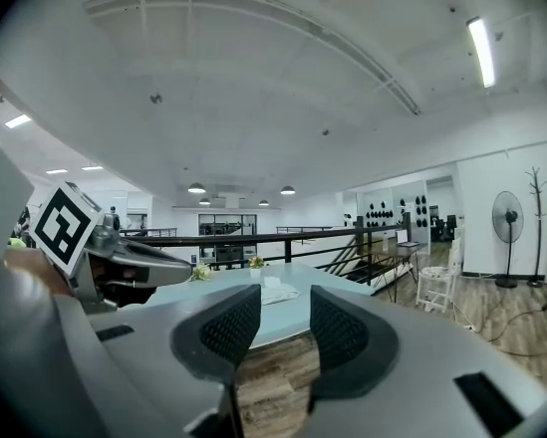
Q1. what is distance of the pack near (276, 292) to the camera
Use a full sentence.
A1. Measured from the camera, the pack near (276, 292) is 25.6 in away.

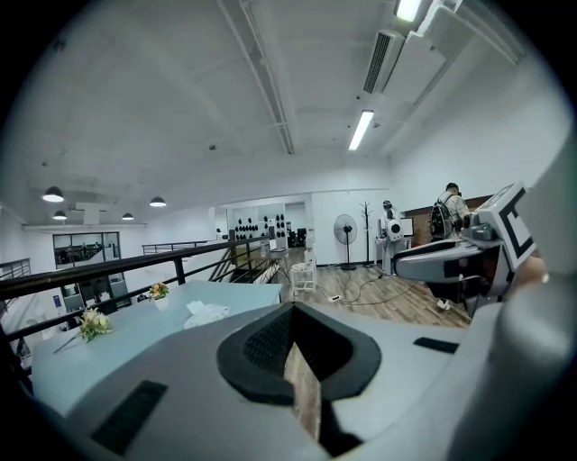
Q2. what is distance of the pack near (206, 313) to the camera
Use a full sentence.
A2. Measured from the camera, the pack near (206, 313) is 17.7 in away.

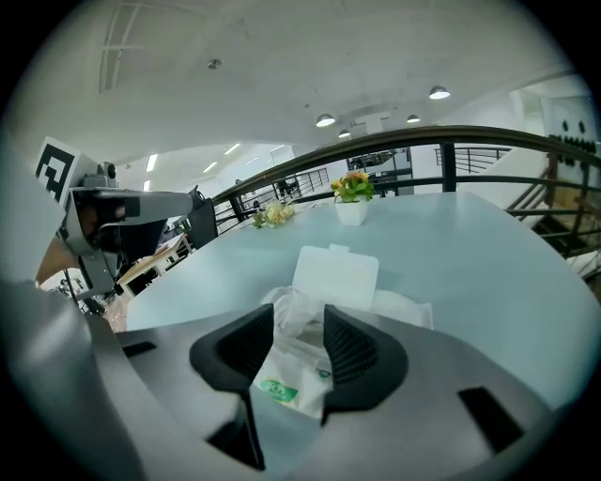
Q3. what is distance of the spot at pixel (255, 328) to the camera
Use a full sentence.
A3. Measured from the camera, the spot at pixel (255, 328) is 3.1 in away.

